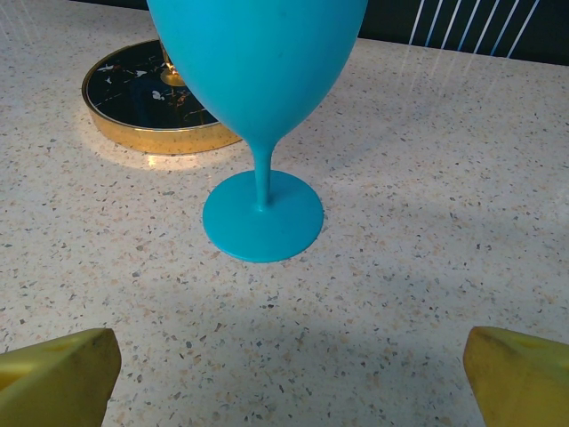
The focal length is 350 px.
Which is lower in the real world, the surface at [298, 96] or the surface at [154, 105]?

surface at [154, 105]

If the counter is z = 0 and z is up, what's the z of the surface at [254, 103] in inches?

3.8

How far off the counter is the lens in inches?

6.5

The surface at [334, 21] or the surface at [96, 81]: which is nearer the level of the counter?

surface at [96, 81]

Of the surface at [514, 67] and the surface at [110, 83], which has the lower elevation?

surface at [514, 67]

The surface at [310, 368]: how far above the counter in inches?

0.0

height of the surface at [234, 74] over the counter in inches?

4.3

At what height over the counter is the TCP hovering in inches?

2.8

